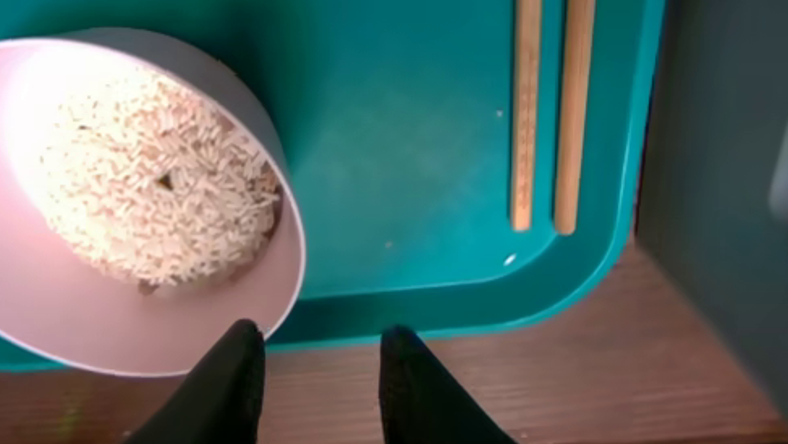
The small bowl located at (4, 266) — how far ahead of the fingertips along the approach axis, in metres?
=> About 0.070 m along the axis.
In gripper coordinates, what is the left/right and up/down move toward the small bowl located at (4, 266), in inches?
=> Move 4.2 in to the left and 1.4 in down.
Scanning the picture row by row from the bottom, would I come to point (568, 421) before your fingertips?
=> Yes.
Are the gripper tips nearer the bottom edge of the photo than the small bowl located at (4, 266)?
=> Yes.
